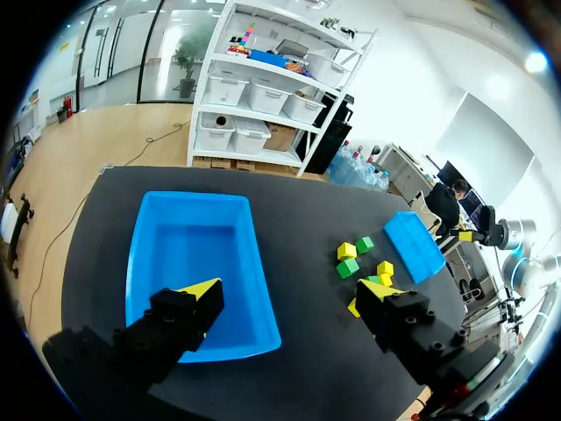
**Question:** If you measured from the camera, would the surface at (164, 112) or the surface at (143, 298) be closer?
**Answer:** Closer: the surface at (143, 298)

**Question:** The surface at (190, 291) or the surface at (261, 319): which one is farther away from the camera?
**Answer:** My answer is the surface at (261, 319).

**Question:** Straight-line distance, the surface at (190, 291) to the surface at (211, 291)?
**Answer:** Estimated: 1.3 cm.

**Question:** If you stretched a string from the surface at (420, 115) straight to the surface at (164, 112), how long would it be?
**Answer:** Approximately 392.5 cm.

